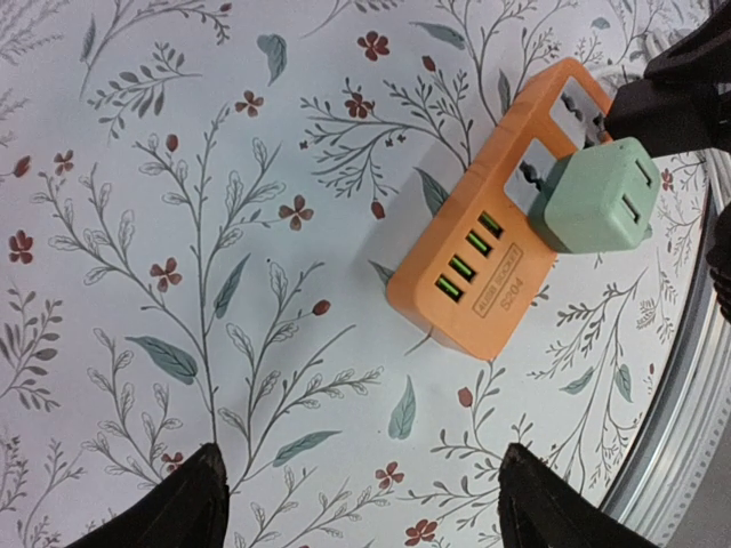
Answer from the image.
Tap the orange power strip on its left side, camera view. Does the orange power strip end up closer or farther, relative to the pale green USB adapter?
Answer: closer
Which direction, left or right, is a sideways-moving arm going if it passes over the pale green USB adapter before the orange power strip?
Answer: left
